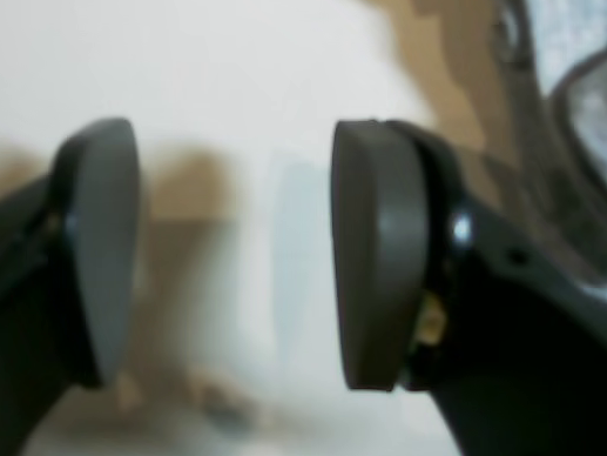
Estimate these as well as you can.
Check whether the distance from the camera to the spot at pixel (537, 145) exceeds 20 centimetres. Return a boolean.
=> False
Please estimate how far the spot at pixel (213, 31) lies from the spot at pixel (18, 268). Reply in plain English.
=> The straight-line distance between the spot at pixel (213, 31) and the spot at pixel (18, 268) is 9.1 centimetres.
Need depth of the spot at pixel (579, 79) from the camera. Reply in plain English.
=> The camera is separated from the spot at pixel (579, 79) by 11.3 centimetres.
